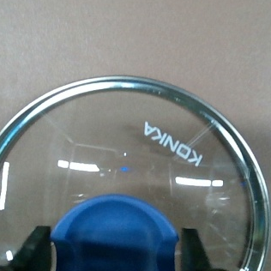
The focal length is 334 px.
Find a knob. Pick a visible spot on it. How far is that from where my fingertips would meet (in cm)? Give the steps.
Where the fingertips would meet: at (115, 256), depth ≈ 16.4 cm
Knob: at (114, 269), depth ≈ 14.8 cm
Forward = object depth - fingertip depth = 14.8 - 16.4 = -1.6 cm
Right of the fingertips ≈ 0.1 cm
Down from the fingertips ≈ 0.0 cm
Distance = √(forward² + right² + down²) = √((-1.6)² + 0.1² + 0.0²) = 1.6 cm
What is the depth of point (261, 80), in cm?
19.1
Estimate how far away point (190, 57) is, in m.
0.189
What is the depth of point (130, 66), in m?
0.190
